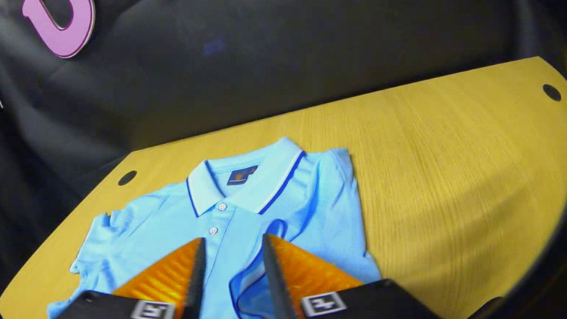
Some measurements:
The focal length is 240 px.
Which one is closer to the lens, the surface at (183, 131) or the surface at (370, 3), in this image? Return JSON. Answer: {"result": "surface at (370, 3)"}
Give me the depth of the surface at (164, 24). In cm, please. Return JSON. Answer: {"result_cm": 28.8}
the camera and the surface at (183, 61) more than 52 cm apart? Return JSON. Answer: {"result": false}
How far does the surface at (356, 5) lie from the point of view of this shot (cm)? Return JSON. Answer: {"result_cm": 26.6}
How far apart are the surface at (164, 24) and the surface at (356, 5) in real space, point to point (cm)? Return JSON. Answer: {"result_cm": 31.7}
Please determine how far apart the surface at (183, 61) and the surface at (345, 104) are. In cm, please. Return JSON. Answer: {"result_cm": 29.9}
